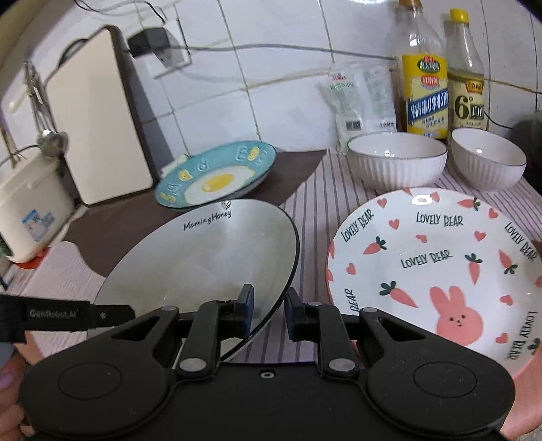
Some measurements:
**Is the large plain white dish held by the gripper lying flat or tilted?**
Tilted up at an angle

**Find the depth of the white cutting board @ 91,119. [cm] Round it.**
approximately 39 cm

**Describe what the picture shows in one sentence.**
A black gripper holds a plain white oval dish over a kitchen counter that also has a patterned plate, a blue and yellow plate, two white bowls and some bottles against a tiled wall.

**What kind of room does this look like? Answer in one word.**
Kitchen

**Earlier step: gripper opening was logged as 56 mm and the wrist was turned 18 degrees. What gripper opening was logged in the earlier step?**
The gripper opening was logged as 56 mm.

